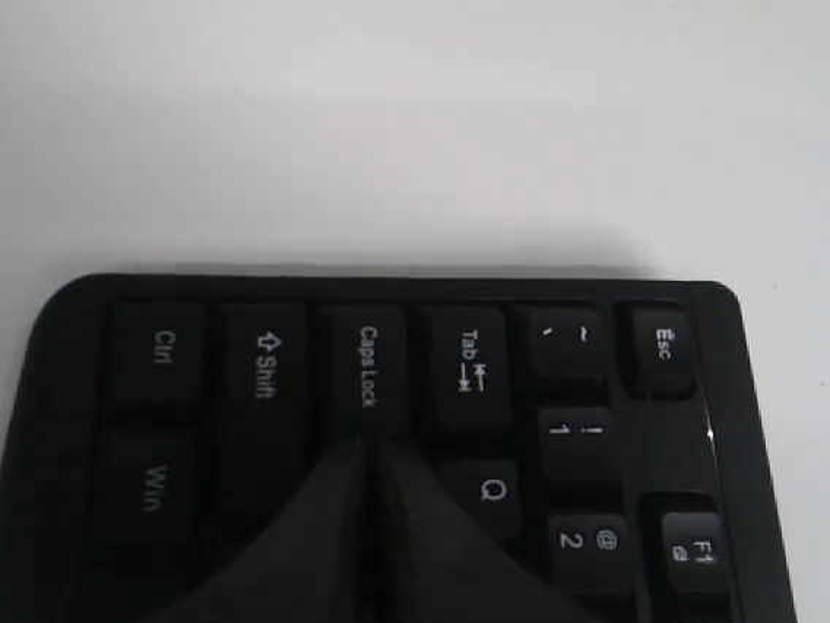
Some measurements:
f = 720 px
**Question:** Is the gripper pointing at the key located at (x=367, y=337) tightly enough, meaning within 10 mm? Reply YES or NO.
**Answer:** NO

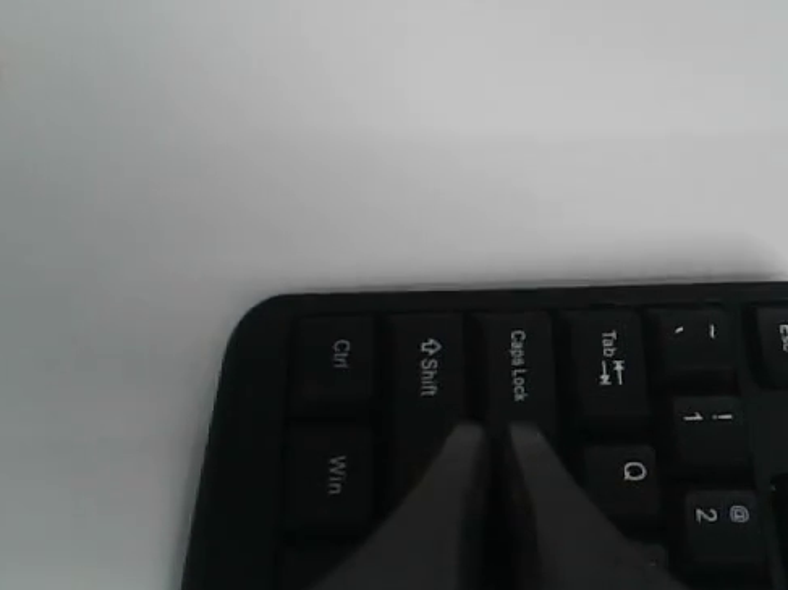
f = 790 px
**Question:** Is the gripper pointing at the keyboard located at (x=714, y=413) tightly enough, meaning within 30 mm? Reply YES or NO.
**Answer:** NO

